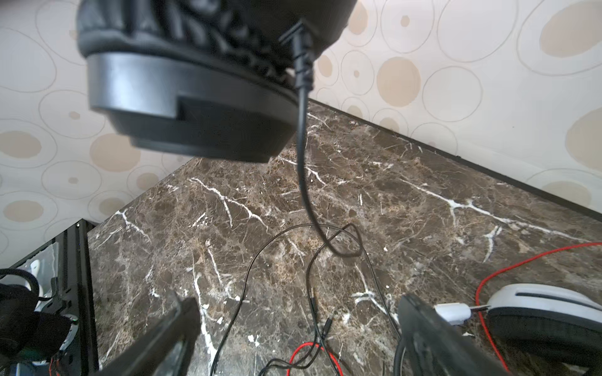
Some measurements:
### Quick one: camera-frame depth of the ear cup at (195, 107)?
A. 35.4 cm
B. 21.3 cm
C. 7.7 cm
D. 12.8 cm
C

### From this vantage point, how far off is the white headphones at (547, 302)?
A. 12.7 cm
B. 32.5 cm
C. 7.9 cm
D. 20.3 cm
D

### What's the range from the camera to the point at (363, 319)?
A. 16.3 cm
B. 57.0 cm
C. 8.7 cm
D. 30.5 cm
D

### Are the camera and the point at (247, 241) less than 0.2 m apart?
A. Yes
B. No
B

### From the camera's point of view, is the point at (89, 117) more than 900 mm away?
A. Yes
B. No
B

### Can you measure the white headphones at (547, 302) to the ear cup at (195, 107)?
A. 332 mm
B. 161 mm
A

